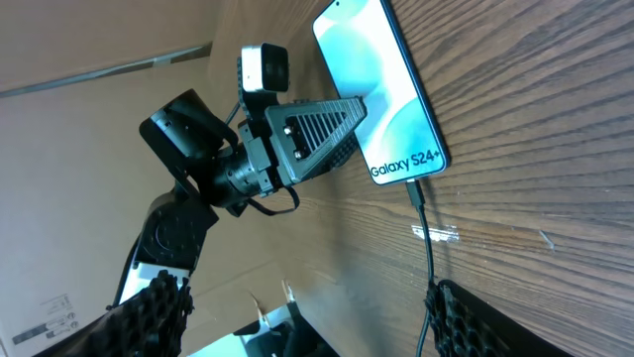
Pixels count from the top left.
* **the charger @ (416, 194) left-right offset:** Right by 3 inches.
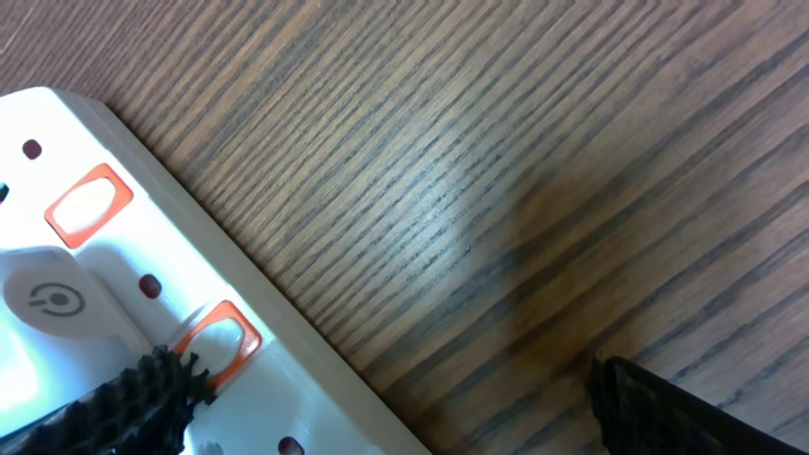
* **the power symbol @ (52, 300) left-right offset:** Left by 3 inches.
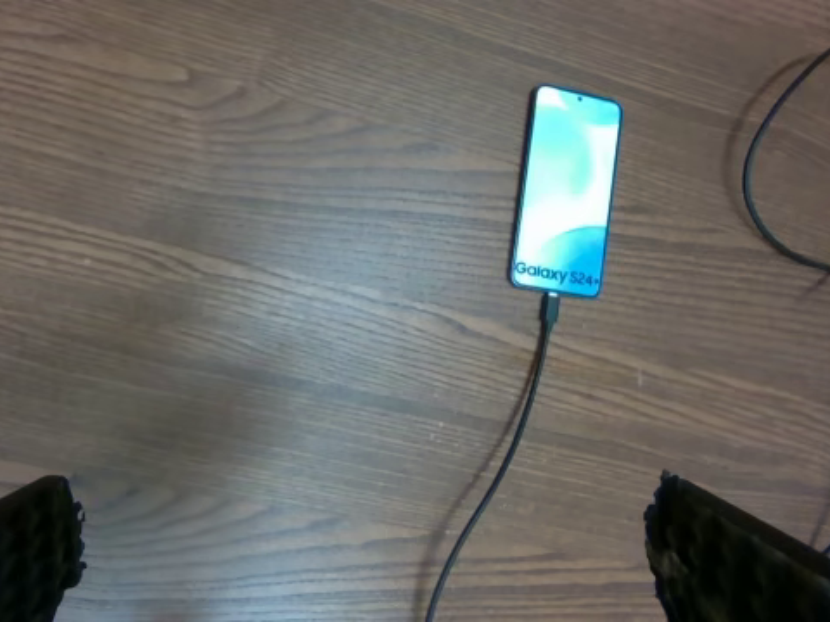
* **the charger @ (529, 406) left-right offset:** Right by 5 inches.
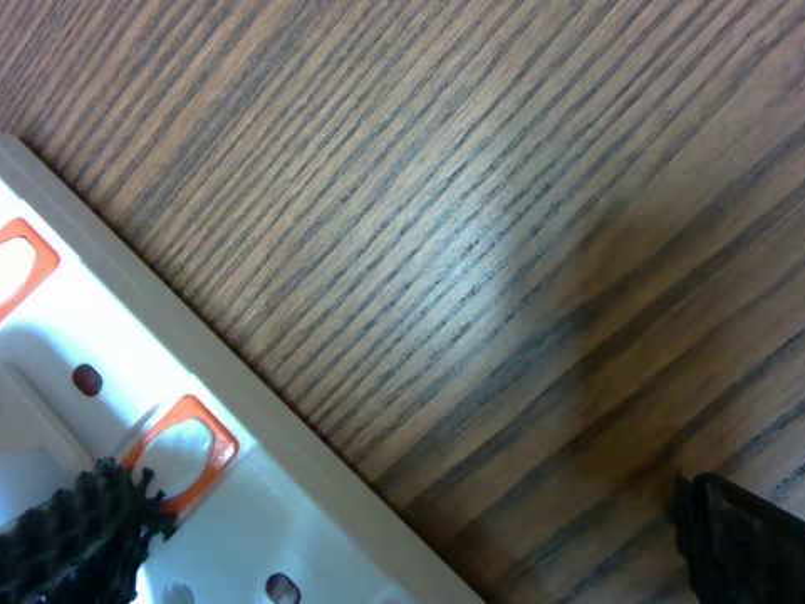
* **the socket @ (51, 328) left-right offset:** Left by 3 inches.
